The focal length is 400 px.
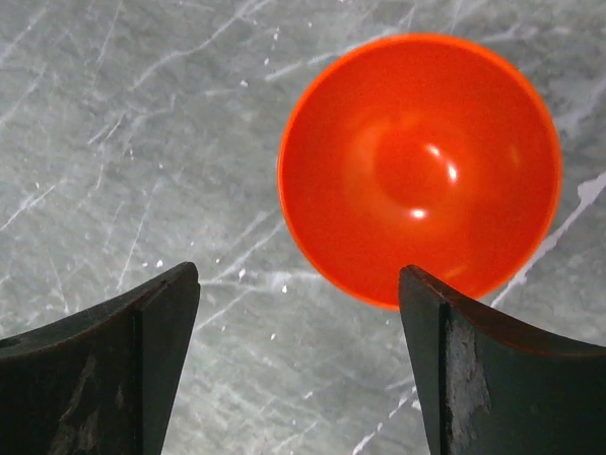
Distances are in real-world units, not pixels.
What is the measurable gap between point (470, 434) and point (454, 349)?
1.8 cm

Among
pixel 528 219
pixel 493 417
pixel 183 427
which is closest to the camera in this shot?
pixel 493 417

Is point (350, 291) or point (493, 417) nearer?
point (493, 417)

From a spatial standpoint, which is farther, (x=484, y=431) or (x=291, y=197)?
(x=291, y=197)

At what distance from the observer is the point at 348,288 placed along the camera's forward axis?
181 millimetres

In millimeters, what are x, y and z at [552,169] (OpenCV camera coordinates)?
(91, -21, 141)

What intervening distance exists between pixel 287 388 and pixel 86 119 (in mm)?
247

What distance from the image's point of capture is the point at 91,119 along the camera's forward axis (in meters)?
0.298

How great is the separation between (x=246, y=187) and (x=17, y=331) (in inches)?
10.31

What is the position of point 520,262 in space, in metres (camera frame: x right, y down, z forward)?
(0.084, 0.013, 0.151)

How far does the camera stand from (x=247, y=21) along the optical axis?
250 millimetres

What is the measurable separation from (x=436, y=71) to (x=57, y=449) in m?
0.160

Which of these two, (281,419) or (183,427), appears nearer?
(281,419)

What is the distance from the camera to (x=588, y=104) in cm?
20.1

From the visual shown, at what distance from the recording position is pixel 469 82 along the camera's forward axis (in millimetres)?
149

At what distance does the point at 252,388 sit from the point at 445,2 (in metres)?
0.277

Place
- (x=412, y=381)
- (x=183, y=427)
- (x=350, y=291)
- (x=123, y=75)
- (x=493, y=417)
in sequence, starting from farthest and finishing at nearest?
1. (x=183, y=427)
2. (x=123, y=75)
3. (x=412, y=381)
4. (x=350, y=291)
5. (x=493, y=417)

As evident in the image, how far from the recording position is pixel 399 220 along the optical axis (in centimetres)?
18.8

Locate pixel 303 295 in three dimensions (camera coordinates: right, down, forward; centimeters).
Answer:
(0.0, 4.5, 26.7)

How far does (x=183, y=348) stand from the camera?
0.129 metres

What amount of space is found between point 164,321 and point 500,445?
8.5cm

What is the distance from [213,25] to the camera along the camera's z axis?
258 millimetres

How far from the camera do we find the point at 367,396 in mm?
264
